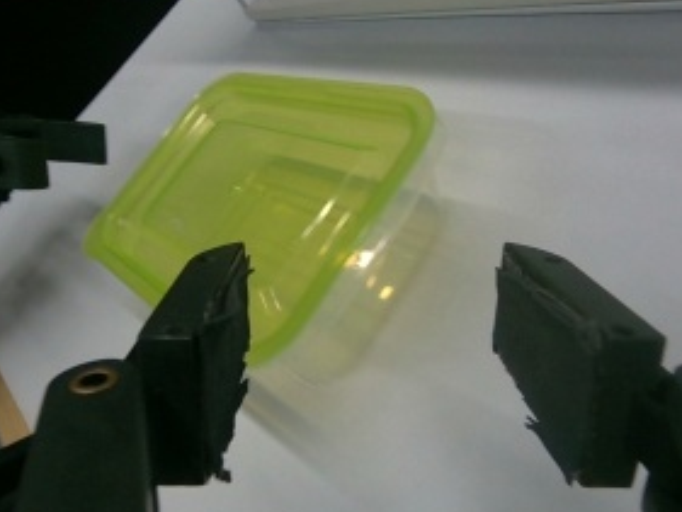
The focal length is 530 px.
farther one between the surface at <314, 450> and the surface at <598, 418> ... The surface at <314, 450>.
distance from camera to the surface at <290, 171> ... 20.7 cm.
depth reading for the surface at <370, 3> ... 30.6 cm.
the surface at <581, 440> camera depth ... 7.3 cm.
the surface at <197, 469> distance from lens ... 7.5 cm.
the surface at <489, 115> depth (from camera) ... 22.6 cm.
